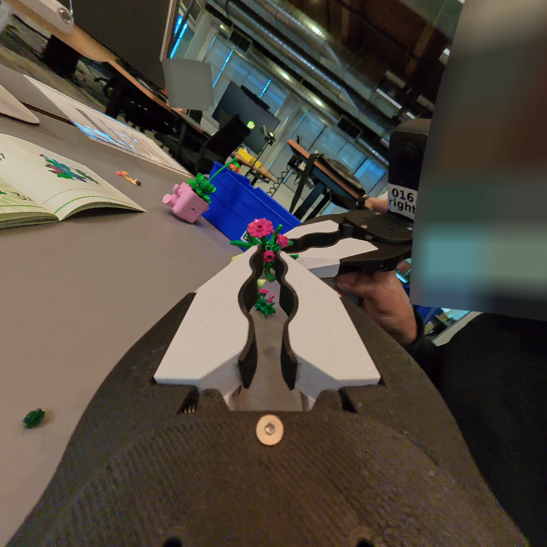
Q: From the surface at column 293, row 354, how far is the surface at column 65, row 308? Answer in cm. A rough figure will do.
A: Roughly 17 cm.
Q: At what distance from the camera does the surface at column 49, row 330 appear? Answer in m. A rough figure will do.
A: I'd estimate 0.14 m.
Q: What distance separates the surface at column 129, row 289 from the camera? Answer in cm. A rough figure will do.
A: The camera is 20 cm from the surface at column 129, row 289.
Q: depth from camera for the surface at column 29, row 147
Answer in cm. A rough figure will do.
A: Roughly 23 cm from the viewpoint.
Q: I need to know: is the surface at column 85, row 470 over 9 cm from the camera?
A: no
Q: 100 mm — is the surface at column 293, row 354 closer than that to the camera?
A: yes
